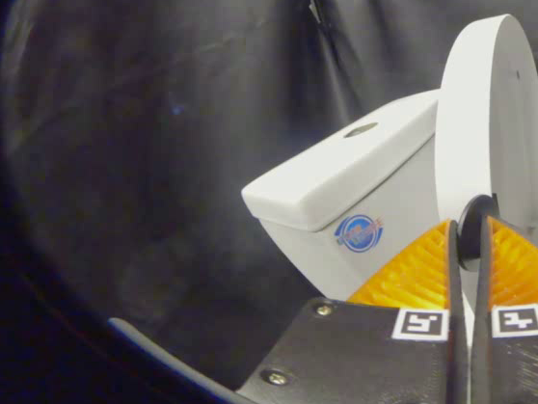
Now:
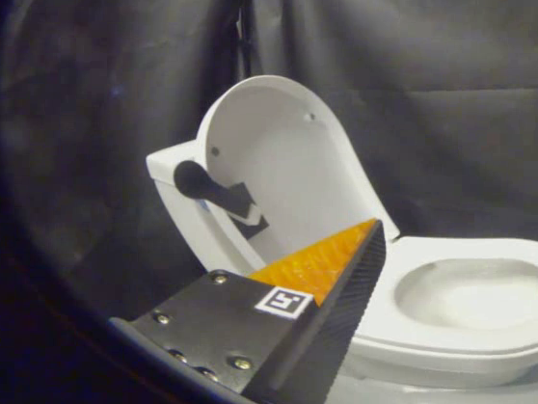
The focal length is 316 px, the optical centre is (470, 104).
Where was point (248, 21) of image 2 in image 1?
[324, 2]
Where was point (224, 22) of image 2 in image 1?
[296, 6]
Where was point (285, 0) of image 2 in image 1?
out of view
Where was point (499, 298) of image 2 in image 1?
out of view
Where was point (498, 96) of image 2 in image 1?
out of view
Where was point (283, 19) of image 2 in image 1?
out of view
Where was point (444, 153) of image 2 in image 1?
out of view
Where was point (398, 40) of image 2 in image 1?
out of view
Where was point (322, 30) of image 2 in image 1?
out of view
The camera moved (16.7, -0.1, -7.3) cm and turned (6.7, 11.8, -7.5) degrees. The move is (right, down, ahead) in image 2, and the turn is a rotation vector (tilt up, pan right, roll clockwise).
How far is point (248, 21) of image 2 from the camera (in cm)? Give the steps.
Same point in image 1: (324, 2)
Lens distortion: too large to triangulate
Depth ~ 68.2 cm
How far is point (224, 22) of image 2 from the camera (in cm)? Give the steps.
Same point in image 1: (296, 6)
Lens distortion: too large to triangulate
Depth ~ 59.3 cm
